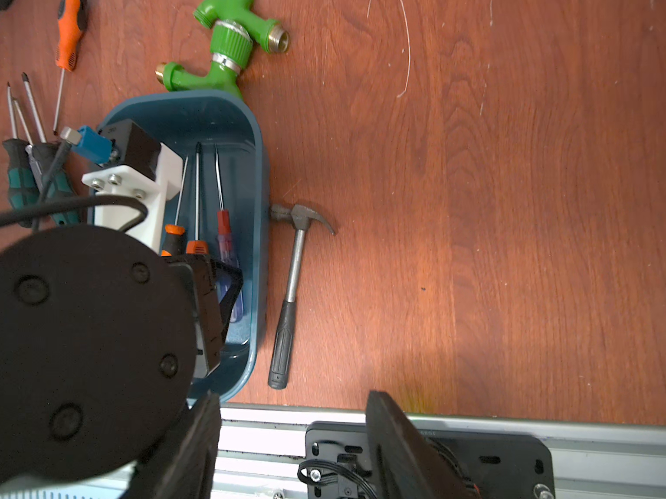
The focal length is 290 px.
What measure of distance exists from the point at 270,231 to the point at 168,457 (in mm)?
232

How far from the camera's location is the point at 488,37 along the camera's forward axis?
0.897ft

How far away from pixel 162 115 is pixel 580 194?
36.9 cm

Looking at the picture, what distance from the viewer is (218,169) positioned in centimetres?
28.7

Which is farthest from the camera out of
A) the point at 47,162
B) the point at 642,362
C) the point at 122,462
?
the point at 47,162

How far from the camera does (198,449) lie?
7.0cm

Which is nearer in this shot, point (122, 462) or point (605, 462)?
point (122, 462)

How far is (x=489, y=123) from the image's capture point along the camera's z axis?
27.3 cm

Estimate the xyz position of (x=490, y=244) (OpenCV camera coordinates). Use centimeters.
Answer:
(13.4, -0.4, 27.1)

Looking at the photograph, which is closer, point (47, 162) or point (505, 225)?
point (505, 225)

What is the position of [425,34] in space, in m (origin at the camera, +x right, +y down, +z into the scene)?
(0.083, -0.183, 0.278)

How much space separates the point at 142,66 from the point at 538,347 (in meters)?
0.470

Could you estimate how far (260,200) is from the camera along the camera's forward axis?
0.226m

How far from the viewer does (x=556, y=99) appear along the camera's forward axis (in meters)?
0.269

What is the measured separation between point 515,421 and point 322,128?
0.973 ft

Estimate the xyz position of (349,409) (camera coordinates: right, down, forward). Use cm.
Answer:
(1.4, 14.2, 28.2)

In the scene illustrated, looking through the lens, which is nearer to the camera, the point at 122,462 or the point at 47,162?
the point at 122,462

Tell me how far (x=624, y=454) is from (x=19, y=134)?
680 mm

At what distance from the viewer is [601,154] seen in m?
0.265

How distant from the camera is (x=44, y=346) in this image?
63 millimetres

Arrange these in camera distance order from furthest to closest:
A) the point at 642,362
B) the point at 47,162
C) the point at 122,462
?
1. the point at 47,162
2. the point at 642,362
3. the point at 122,462

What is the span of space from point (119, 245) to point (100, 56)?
14.21 inches

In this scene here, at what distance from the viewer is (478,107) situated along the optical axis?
0.274 m
